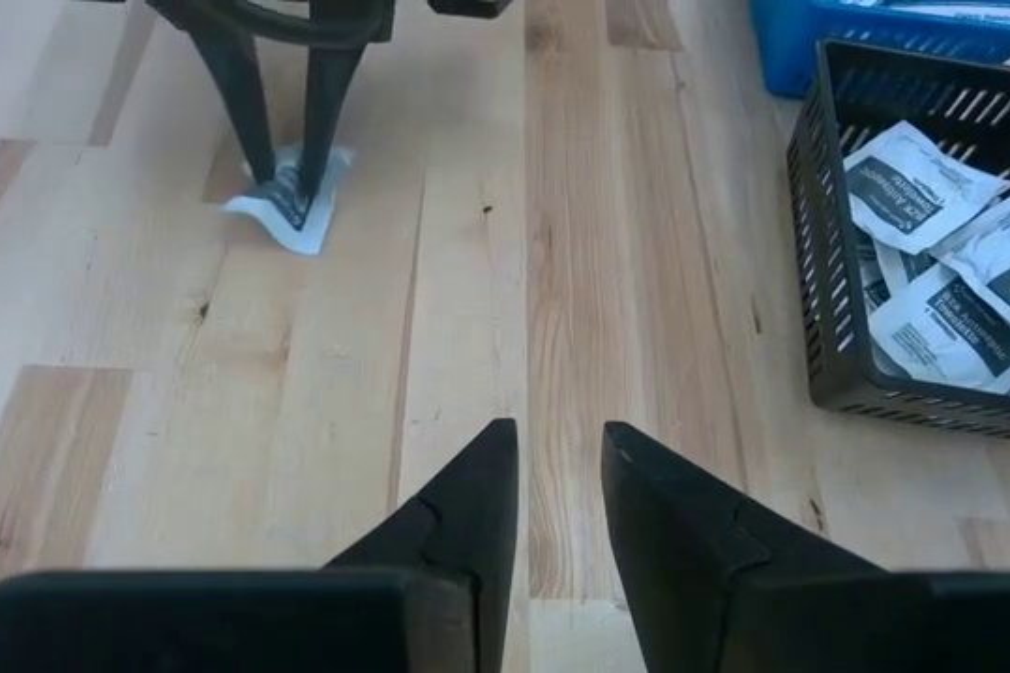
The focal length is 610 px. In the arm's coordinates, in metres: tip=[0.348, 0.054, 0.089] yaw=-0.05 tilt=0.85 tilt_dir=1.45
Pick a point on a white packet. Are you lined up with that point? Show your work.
White packet: at (920, 194)
Going straight down, the gripper lands at: (513, 544)
Offset right in the picture ≈ 0.161 m
Offset up in the picture ≈ 0.132 m
Picture right, in the arm's axes = (cos(yaw), sin(yaw)) = (cos(-0.05), sin(-0.05)) = (0.999, -0.050)
Picture up, in the arm's axes = (-sin(yaw), cos(yaw)) = (0.050, 0.999)
Move = offset right × picture right + offset up × picture up = 0.161 × (0.999, -0.050) + 0.132 × (0.050, 0.999) = (0.167, 0.124) m
Target = tip + move = (0.348, 0.054) + (0.167, 0.124) = (0.515, 0.178) m
Length of the move = √(0.167² + 0.124²) = 0.208 m
Lined up (within 0.02 m)? 0.208 ≥ 0.02, so no
